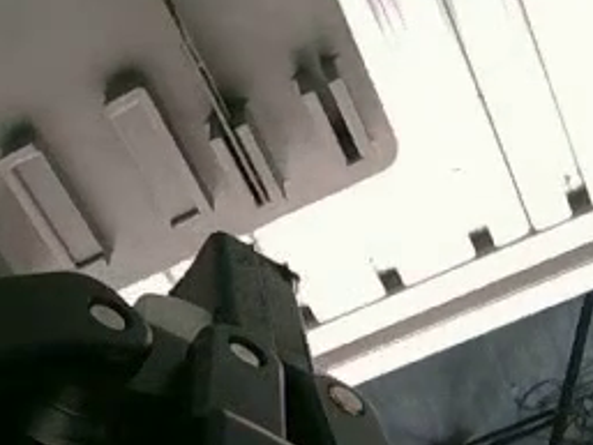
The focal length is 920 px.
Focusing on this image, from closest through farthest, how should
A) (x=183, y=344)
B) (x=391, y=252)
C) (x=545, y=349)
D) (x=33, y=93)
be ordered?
(x=183, y=344), (x=33, y=93), (x=391, y=252), (x=545, y=349)

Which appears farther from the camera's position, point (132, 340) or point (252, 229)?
point (252, 229)

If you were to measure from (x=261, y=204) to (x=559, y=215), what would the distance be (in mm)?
126

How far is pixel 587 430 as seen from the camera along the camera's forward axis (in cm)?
149.4

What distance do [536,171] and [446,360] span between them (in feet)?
3.520

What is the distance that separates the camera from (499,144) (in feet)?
1.227

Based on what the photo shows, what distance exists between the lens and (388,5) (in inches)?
13.66

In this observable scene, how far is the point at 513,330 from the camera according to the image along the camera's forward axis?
140.3cm

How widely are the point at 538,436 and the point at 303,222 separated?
1202 mm

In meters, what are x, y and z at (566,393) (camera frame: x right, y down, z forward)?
(0.374, 0.241, 1.313)

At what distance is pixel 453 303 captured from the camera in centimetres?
40.5

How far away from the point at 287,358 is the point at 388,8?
23.5 cm

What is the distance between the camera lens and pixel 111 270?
0.373m

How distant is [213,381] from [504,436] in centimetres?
140.8

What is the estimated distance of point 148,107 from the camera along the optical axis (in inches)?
13.23

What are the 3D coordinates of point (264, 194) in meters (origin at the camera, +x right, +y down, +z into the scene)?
(-0.013, -0.010, 0.344)

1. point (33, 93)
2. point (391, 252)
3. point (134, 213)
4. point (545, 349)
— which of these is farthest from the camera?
point (545, 349)

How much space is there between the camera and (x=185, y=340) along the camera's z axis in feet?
0.418

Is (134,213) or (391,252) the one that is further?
(391,252)

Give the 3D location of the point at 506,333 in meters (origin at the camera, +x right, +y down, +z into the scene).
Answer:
(0.310, 0.168, 1.404)

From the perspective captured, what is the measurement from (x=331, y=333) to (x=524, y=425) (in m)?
1.113

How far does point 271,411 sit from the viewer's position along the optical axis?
113mm

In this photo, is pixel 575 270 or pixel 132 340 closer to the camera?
pixel 132 340
